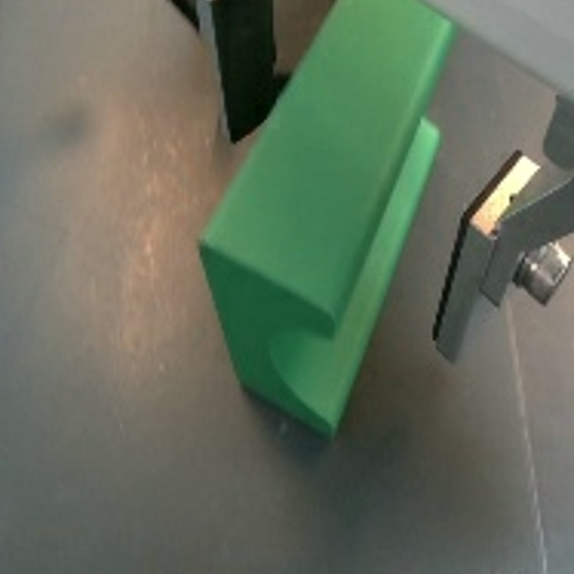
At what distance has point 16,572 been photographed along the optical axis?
140 mm

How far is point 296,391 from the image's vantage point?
5.46 inches

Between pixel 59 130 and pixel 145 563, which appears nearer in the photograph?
pixel 145 563

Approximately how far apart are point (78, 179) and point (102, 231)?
0.026 metres

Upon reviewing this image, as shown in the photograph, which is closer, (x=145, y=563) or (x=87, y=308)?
(x=145, y=563)

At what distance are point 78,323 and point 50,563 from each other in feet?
0.196

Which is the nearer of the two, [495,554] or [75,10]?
[495,554]

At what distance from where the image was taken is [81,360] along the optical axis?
0.166 m

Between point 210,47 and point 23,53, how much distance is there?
0.127m

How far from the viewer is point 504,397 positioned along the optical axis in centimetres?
14.9

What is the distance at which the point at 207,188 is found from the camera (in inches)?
7.65

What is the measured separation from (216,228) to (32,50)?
182 mm

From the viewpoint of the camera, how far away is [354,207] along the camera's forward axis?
0.110m

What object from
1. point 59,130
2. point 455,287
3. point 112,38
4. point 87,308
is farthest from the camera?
point 112,38

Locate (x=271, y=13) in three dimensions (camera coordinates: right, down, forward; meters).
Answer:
(-0.005, -0.071, 0.167)

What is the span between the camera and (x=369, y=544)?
0.440 feet

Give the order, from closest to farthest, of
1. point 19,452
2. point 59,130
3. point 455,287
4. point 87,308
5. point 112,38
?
point 455,287 → point 19,452 → point 87,308 → point 59,130 → point 112,38

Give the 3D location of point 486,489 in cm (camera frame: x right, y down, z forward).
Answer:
(6.0, 4.5, 13.8)

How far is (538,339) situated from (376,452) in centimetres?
6.4

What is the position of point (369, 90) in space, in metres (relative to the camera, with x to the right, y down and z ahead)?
(0.022, -0.039, 0.125)

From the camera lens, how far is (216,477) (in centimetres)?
14.6

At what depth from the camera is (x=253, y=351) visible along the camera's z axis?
0.439 feet
